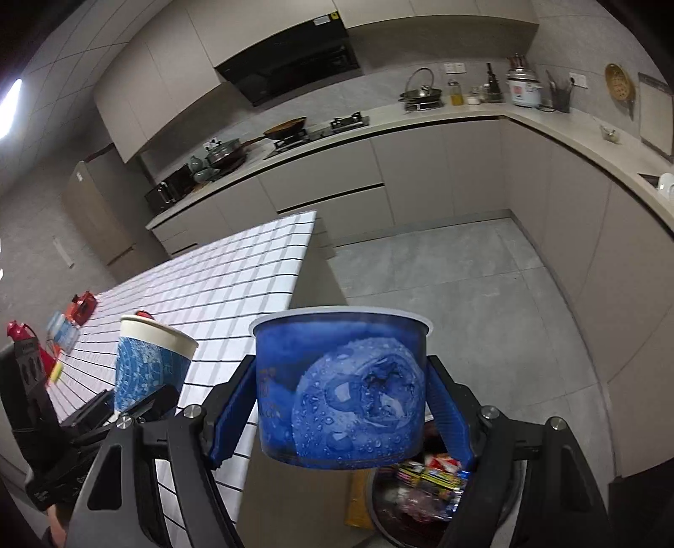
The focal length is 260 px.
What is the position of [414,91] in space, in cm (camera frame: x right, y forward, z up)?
(52.0, 134.1, 137.5)

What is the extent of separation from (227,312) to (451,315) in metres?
1.130

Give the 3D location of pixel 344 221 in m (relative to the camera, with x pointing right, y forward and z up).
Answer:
(0.038, 1.773, 0.490)

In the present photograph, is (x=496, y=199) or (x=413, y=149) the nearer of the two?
(x=413, y=149)

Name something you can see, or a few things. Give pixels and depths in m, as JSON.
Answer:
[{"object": "bin", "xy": [405, 506], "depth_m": 0.354}, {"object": "blue tub", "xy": [341, 388], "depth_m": 0.073}]

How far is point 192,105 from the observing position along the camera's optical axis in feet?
4.413

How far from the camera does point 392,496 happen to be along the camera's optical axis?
36.9cm

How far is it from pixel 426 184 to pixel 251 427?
1.632 metres

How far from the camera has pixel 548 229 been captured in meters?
1.014

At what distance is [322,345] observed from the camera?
78 millimetres

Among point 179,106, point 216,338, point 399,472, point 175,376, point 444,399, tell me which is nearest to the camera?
point 444,399

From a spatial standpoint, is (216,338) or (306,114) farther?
(306,114)

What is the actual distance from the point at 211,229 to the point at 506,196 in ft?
7.364

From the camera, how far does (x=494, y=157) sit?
1.248m

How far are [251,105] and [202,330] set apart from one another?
2.048 m

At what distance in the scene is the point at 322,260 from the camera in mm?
568

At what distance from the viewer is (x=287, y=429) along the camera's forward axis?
0.073m

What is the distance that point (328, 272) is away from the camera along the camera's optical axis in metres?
0.606
